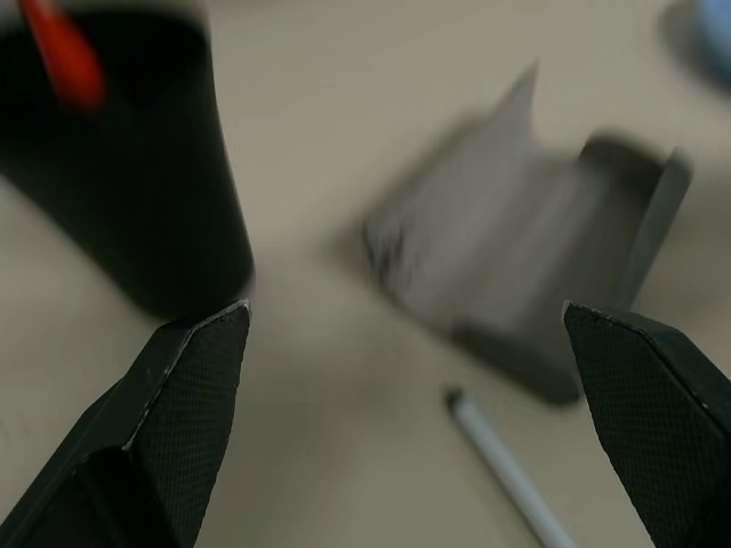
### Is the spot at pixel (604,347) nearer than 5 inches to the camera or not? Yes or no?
Yes

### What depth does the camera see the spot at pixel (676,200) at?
About 9.1 inches

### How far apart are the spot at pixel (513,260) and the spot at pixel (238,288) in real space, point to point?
About 5.5 inches

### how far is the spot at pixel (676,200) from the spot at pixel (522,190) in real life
About 3.0 inches

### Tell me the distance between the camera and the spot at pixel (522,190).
About 10.3 inches

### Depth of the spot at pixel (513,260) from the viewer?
About 9.2 inches

